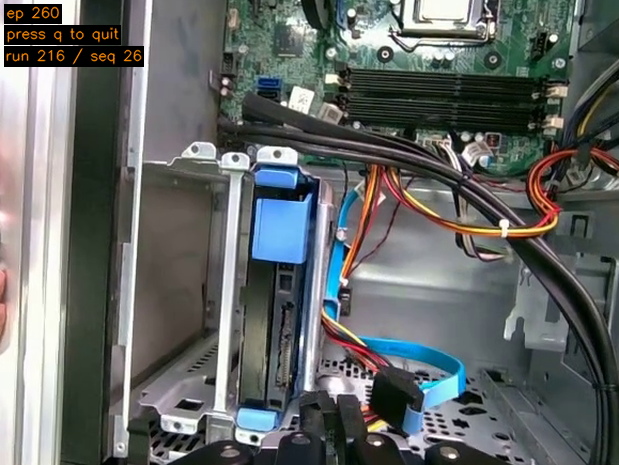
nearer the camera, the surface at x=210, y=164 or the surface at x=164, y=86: surface at x=210, y=164
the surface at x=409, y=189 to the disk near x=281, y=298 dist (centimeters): 17.6
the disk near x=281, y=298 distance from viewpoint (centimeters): 18.7
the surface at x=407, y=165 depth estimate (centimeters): 25.2
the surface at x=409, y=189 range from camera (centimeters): 32.5
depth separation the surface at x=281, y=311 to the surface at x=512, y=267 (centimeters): 13.5
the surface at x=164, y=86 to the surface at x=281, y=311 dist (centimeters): 15.3
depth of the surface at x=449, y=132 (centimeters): 29.6
